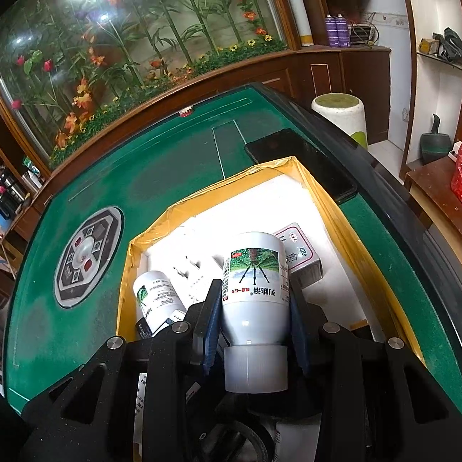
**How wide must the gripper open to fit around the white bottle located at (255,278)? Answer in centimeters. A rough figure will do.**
3

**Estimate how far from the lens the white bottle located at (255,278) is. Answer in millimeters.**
97

